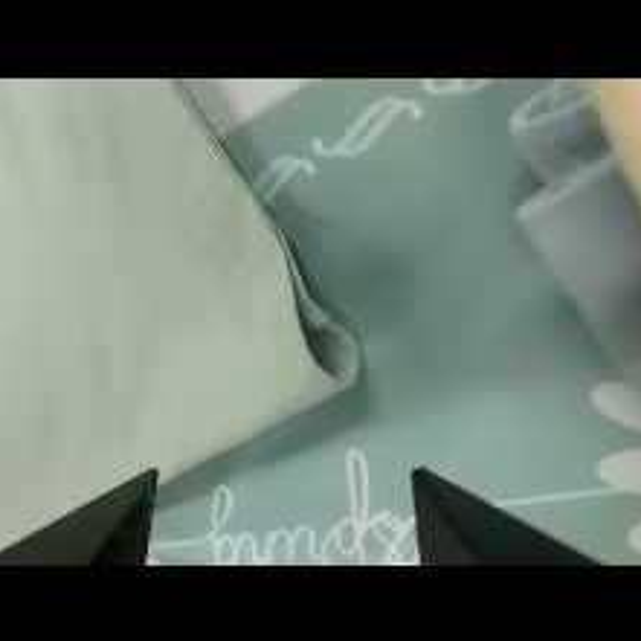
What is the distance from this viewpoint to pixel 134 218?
25.1 cm

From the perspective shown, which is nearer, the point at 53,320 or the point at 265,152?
the point at 265,152

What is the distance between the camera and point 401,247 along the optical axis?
0.201 meters

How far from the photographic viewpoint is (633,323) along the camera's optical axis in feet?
0.575

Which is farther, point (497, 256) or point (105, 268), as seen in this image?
point (105, 268)

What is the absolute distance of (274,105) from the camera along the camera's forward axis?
0.207m

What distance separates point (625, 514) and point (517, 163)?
104mm

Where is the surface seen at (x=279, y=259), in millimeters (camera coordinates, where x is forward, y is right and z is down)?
(223, -14, -20)

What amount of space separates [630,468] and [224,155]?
15.5cm

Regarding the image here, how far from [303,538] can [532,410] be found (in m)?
0.112

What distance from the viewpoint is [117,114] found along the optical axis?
0.239 meters

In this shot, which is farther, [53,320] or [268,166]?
[53,320]

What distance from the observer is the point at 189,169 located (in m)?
0.231

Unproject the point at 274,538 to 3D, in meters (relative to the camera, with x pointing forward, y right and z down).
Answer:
(0.270, -0.019, 0.090)

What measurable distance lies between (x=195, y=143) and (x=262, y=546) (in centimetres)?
16.4

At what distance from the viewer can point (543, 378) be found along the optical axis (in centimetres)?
19.3

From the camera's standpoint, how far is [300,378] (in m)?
0.235

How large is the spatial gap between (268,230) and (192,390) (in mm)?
80

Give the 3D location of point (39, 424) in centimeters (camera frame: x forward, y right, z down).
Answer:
(33.0, -14.4, 5.3)

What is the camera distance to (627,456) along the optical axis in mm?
188

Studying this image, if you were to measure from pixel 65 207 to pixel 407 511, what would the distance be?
0.588 ft
